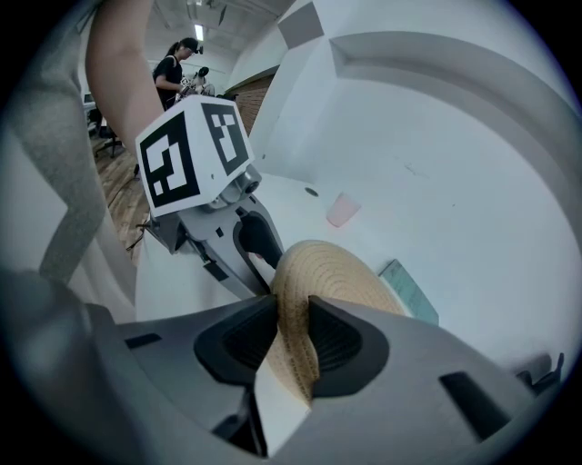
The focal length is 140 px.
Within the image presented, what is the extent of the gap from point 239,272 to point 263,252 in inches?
2.62

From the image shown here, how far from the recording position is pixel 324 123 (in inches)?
23.49

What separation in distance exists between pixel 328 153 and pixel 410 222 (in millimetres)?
461

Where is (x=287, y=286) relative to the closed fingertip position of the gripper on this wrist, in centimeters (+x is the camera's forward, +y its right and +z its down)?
(1.1, 0.3, -0.1)

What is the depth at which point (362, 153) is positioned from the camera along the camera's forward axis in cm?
46.8

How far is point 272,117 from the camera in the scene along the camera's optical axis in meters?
0.628

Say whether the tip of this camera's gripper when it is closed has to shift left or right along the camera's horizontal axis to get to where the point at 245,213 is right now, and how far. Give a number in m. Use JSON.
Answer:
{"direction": "left", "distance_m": 0.045}

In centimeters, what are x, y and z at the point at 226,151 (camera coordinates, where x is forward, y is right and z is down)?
(8.6, -4.7, -5.6)

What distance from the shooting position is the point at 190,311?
12.9 centimetres

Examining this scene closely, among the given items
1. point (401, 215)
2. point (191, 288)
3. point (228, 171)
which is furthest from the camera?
point (401, 215)

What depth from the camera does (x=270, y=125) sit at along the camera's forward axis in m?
0.643

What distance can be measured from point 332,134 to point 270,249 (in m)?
0.655

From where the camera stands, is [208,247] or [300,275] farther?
[300,275]

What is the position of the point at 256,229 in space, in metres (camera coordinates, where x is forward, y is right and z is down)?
(0.168, -0.044, 0.001)

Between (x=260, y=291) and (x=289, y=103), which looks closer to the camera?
(x=260, y=291)

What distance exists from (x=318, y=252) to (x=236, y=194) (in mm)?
104

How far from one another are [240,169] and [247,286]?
4.02 inches

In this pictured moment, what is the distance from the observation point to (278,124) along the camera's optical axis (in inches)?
23.84

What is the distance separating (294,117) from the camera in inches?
23.65

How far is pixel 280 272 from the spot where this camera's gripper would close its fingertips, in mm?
24

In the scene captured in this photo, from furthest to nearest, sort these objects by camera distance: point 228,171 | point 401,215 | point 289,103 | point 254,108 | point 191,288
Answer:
point 254,108
point 289,103
point 401,215
point 191,288
point 228,171

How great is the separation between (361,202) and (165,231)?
56.1 cm

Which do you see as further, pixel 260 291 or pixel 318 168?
pixel 318 168

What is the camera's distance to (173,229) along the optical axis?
89mm

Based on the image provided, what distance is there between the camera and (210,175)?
70 mm

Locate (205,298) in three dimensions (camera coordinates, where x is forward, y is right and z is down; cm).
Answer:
(14.9, -11.2, 9.1)

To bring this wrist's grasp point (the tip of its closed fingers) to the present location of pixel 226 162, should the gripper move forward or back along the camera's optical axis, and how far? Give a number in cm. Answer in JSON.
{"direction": "back", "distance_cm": 2.0}
